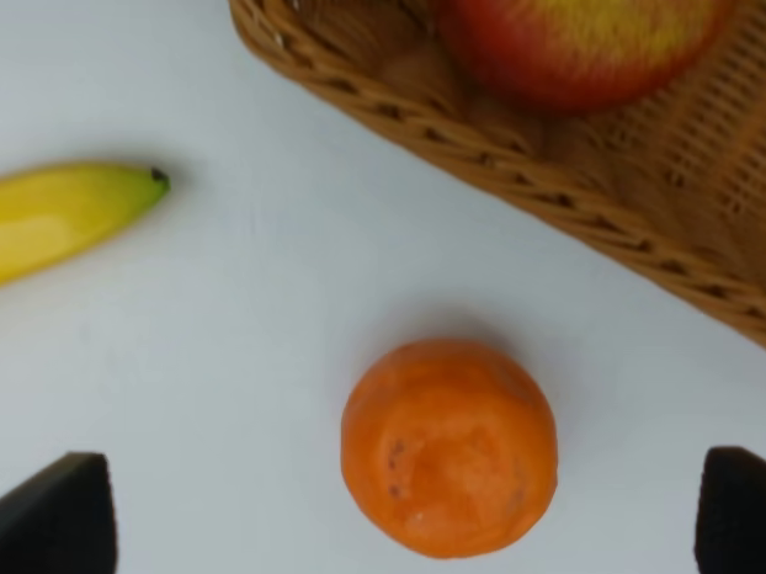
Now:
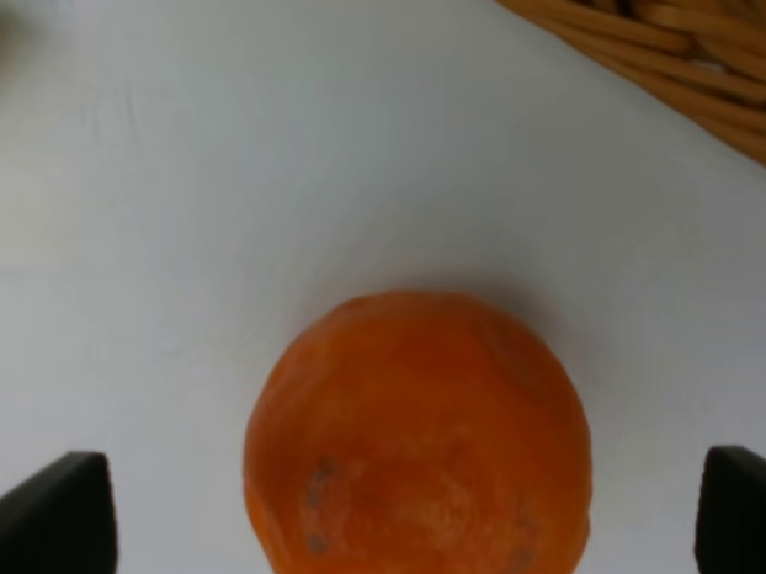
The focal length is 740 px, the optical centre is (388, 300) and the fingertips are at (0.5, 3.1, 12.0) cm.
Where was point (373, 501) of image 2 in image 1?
[428, 465]
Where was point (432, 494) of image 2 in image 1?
[463, 460]
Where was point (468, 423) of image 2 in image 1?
[484, 418]
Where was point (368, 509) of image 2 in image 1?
[425, 470]
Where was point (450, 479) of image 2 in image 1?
[473, 451]
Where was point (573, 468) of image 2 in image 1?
[545, 441]
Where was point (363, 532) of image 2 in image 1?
[422, 484]
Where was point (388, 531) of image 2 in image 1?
[437, 482]
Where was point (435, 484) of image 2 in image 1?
[465, 454]
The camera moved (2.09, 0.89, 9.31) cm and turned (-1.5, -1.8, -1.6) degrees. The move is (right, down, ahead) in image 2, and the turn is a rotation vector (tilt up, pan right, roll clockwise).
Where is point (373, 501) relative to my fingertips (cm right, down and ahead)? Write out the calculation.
Same point in image 1: (428, 465)
Lens distortion: small
Corrected for the turn = (428, 465) rotated by (1.5, 1.8, 1.6) degrees = (447, 446)
Shift in x = 447 - 373 = 74 px
Pixels from centre = 447 - 388 = 59 px
Depth = (focal length * move right - pixels from centre * move ahead) / shift = (740 * 2.09 - 59 * 9.31) / 74 = (1546.6 - 549.29) / 74 = 997.31 / 74 = 13.5 cm
Right of the camera = (x - centre x) * depth / focal length = (373 - 388) * 13.5 / 740 = -0.3 cm
Down from the camera = (y - centre y) * depth / focal length = (501 - 300) * 13.5 / 740 = 3.7 cm
Offset = (right, down, depth) - fingertips = (-0.3, 3.7, 13.5) - (0.5, 3.1, 12.0) = (-0.8, 0.6, 1.5) cm
Is that point where the fingertips would close? maybe
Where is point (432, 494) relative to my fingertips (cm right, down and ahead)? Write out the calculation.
Same point in image 1: (463, 460)
Lens distortion: small
Corrected for the turn = (463, 460) rotated by (1.5, 1.8, 1.6) degrees = (482, 443)
Shift in y = 443 - 494 = -51 px
Pixels from centre = 443 - 300 = 143 px
Depth = (focal length * move down - pixels from centre * move ahead) / shift = (740 * 0.89 - 143 * 9.31) / (-51) = (658.6 - 1331.33) / (-51) = -672.73 / (-51) = 13.2 cm
Right of the camera = (x - centre x) * depth / focal length = (432 - 388) * 13.2 / 740 = 0.8 cm
Down from the camera = (y - centre y) * depth / focal length = (494 - 300) * 13.2 / 740 = 3.5 cm
Offset = (right, down, depth) - fingertips = (0.8, 3.5, 13.2) - (0.5, 3.1, 12.0) = (0.3, 0.4, 1.2) cm
Is that point where the fingertips would close? maybe
